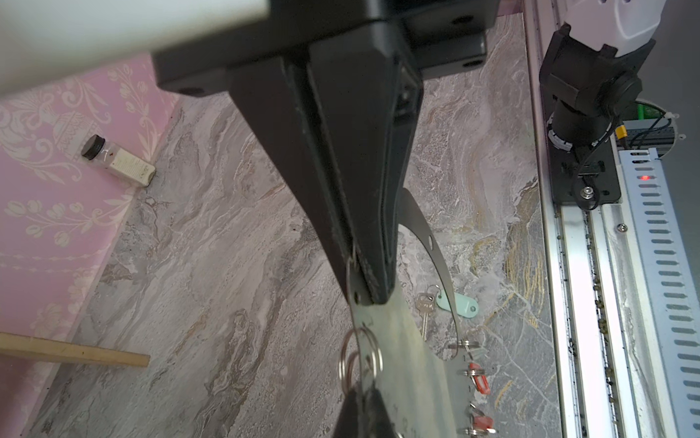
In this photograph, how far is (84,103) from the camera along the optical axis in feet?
1.998

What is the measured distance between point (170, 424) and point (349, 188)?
1.607ft

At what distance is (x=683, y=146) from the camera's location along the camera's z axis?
380 mm

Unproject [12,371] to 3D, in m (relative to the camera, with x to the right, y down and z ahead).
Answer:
(-0.502, 0.212, 0.520)

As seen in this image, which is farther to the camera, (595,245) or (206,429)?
(206,429)

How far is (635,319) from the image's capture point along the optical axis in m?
0.328

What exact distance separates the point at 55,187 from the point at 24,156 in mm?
58

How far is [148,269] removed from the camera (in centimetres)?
57.5

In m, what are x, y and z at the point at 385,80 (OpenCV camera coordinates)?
(0.009, -0.032, 0.081)

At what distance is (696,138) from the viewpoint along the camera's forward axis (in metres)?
0.379

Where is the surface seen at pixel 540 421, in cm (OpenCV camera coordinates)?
(18.8, 18.6, 32.0)

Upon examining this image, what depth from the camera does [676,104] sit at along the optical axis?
0.403 metres

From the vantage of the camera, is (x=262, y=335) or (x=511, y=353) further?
(x=262, y=335)

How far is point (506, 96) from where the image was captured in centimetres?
49.0

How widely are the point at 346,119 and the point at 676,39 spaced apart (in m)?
0.612

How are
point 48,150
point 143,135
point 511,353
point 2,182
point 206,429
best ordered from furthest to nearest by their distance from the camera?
point 143,135, point 48,150, point 2,182, point 206,429, point 511,353

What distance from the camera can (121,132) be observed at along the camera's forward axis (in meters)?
0.669

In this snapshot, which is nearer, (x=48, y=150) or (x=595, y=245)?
(x=595, y=245)

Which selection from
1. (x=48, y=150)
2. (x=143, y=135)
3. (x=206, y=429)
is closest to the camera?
(x=206, y=429)

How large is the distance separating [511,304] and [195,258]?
470mm

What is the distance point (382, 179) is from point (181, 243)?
56.4 cm

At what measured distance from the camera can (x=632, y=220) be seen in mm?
366

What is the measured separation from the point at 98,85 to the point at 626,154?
0.852m
